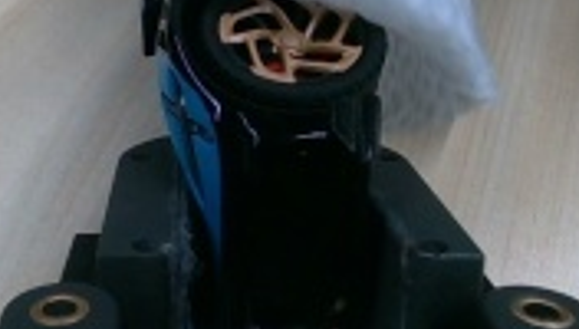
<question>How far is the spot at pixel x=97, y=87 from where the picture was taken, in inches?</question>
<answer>roughly 6.2 in</answer>
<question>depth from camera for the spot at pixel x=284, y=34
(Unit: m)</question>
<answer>roughly 0.078 m</answer>
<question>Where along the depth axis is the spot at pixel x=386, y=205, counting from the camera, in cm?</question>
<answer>roughly 8.3 cm</answer>
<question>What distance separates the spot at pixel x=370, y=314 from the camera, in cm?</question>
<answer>roughly 8.4 cm</answer>
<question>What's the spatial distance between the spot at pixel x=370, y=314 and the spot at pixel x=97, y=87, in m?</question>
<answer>roughly 0.098 m</answer>
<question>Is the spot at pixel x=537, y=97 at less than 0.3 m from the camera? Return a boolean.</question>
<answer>true</answer>
